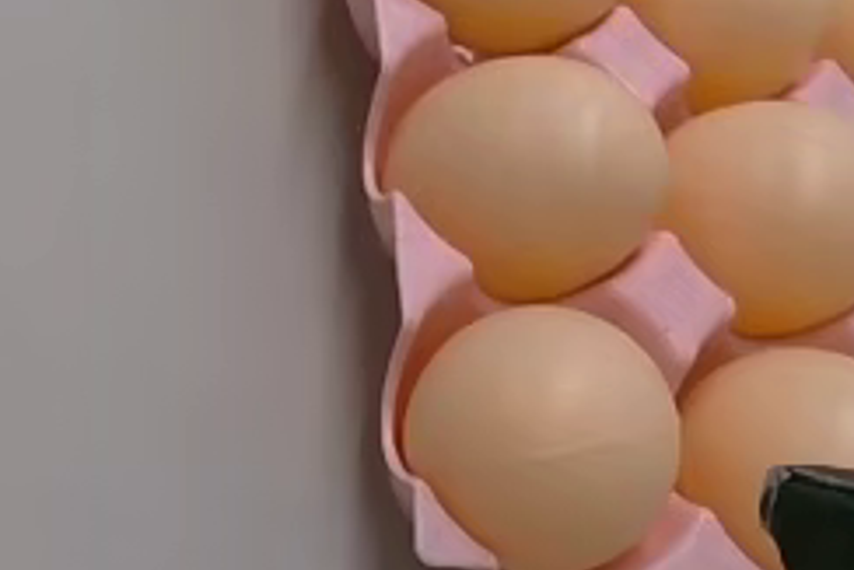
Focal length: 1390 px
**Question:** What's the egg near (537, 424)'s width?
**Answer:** My estimate is 3.7cm.

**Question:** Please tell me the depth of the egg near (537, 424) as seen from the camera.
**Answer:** 18.4cm from the camera.

